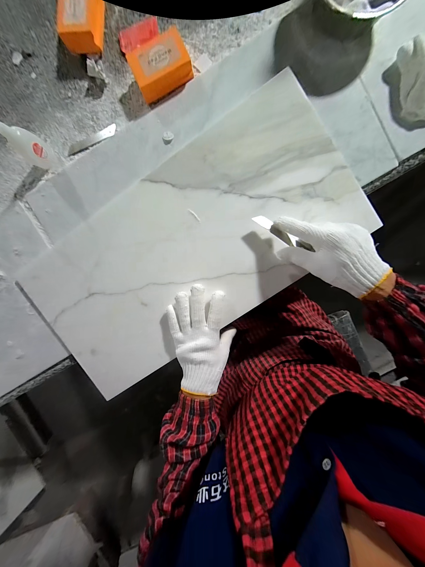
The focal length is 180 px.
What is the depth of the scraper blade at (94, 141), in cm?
33.9
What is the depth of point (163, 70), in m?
0.287
